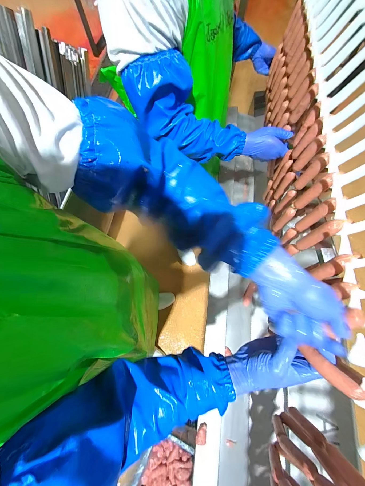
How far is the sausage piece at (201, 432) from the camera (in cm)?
58.1
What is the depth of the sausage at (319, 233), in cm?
35.0
